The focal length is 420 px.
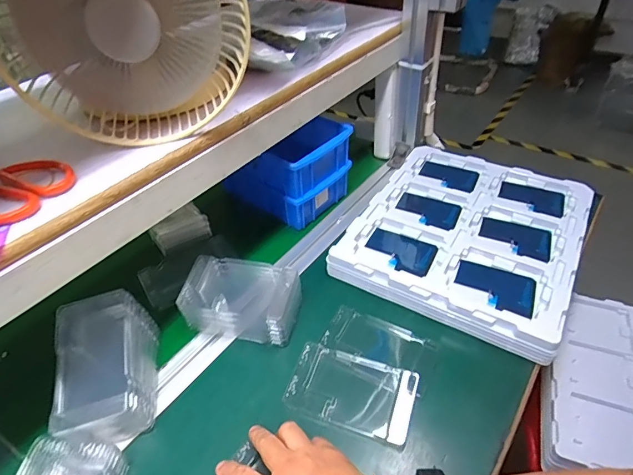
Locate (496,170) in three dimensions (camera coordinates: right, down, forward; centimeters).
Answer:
(28.7, -10.7, 66.6)

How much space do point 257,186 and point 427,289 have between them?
0.296 metres

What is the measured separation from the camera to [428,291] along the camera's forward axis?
1.617 ft

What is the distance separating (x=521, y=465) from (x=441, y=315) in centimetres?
42.0

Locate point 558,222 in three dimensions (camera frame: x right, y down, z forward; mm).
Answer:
(332, -21, 574)

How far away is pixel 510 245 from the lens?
55.0cm

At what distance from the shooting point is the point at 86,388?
0.428 meters

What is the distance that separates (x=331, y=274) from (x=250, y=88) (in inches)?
10.01

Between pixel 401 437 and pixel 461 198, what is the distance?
363mm

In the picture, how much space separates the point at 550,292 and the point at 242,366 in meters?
0.365

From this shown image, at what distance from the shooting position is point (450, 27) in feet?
7.261

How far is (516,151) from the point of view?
81.92 inches

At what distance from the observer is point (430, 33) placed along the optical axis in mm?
624

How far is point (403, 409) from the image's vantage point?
0.415 meters

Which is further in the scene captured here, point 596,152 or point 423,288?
point 596,152

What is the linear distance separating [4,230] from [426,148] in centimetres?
60.4

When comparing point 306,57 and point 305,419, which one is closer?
point 305,419

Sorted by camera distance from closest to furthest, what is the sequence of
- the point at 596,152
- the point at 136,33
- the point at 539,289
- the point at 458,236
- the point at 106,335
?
the point at 136,33, the point at 106,335, the point at 539,289, the point at 458,236, the point at 596,152

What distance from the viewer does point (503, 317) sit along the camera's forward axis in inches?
18.18

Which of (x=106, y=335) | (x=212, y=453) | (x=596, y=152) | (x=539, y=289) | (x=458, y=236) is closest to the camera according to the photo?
(x=212, y=453)

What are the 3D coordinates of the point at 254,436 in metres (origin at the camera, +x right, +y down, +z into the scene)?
(-0.056, 0.180, 0.379)

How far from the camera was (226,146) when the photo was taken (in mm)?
446

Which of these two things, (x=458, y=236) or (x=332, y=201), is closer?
(x=458, y=236)
